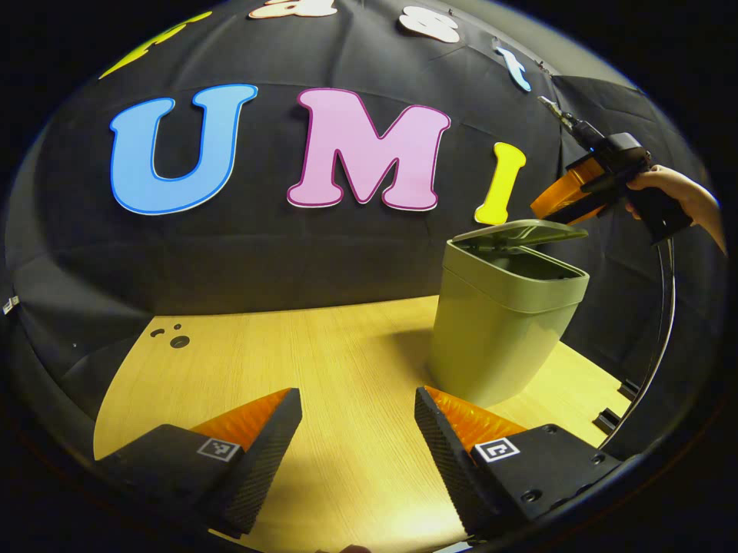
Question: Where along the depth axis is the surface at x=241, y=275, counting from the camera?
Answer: about 49.7 cm

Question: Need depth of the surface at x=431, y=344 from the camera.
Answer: about 44.1 cm

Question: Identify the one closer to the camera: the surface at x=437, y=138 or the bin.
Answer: the bin

